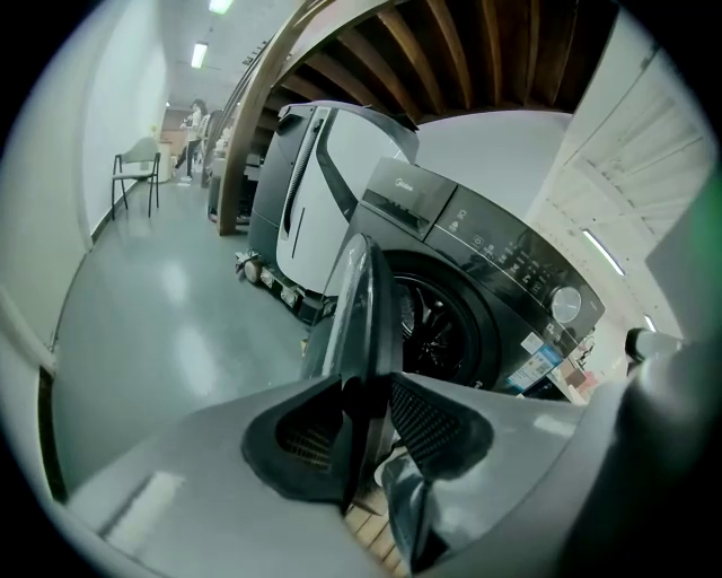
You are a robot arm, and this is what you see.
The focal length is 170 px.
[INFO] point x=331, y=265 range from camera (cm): 70.4
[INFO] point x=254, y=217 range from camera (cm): 77.2
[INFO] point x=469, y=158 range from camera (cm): 106.9
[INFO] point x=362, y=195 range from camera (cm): 38.5
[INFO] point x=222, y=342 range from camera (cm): 63.3
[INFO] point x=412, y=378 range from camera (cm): 9.9
